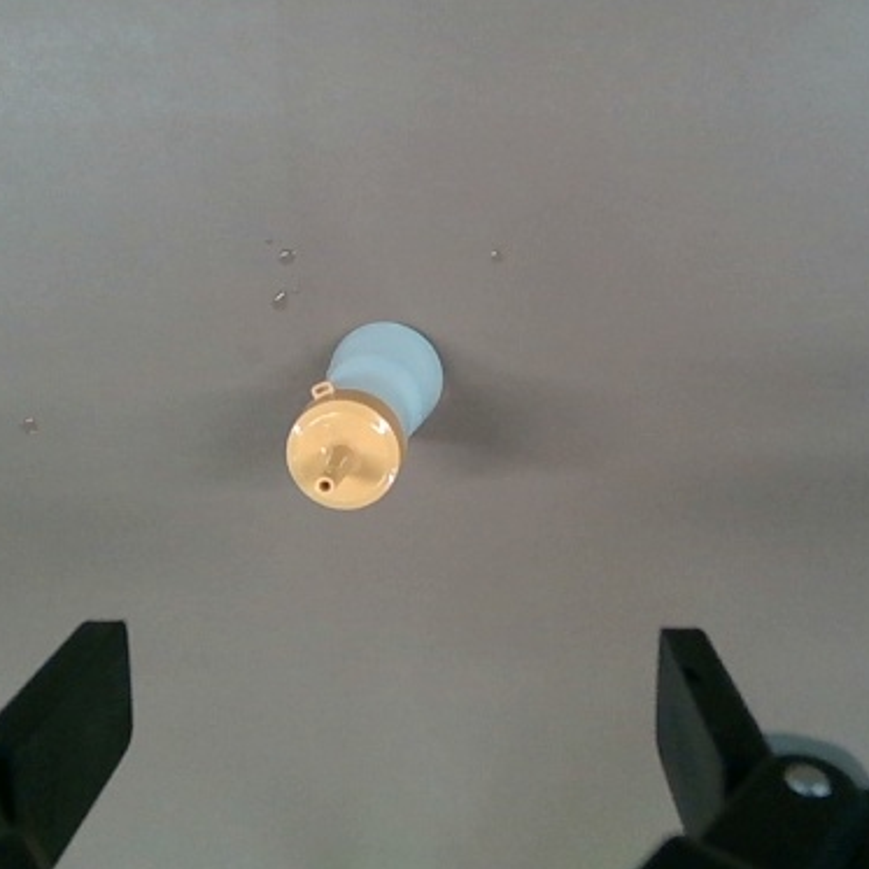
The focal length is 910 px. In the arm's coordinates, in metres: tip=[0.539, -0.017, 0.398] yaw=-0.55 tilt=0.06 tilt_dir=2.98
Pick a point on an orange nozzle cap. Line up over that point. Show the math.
Orange nozzle cap: pixel (357, 422)
Where the gripper would land: (474, 323)
Error right in the picture: about -0.048 m
Error up in the picture: about -0.023 m
Picture right, in the arm's axes = (cos(yaw), sin(yaw)) = (cos(-0.55), sin(-0.55)) = (0.853, -0.523)
Picture up, in the arm's axes = (-sin(yaw), cos(yaw)) = (0.523, 0.853)
Move = error right * picture right + error up * picture up = -0.048 * (0.853, -0.523) + (-0.023) * (0.523, 0.853) = (-0.053, 0.005) m
Goal = tip + move = (0.539, -0.017) + (-0.053, 0.005) = (0.486, -0.012) m
Distance to move = sqrt((-0.053)^2 + 0.005^2) = 0.053 m
Lined up before the move (within 0.02 m)? 0.053 >= 0.02, so no
